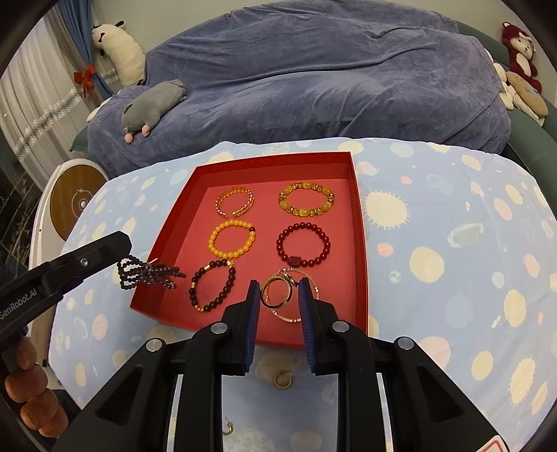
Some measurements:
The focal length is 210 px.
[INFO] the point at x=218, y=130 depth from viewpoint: 79.0 centimeters
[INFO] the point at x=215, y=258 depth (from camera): 27.2 centimeters
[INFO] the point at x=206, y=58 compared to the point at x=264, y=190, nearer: the point at x=264, y=190
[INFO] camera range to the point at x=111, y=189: 49.6 centimeters
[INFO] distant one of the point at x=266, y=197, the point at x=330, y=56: the point at x=330, y=56
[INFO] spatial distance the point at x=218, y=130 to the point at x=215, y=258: 71.1 centimeters
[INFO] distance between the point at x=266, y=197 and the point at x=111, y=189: 52.6 centimeters
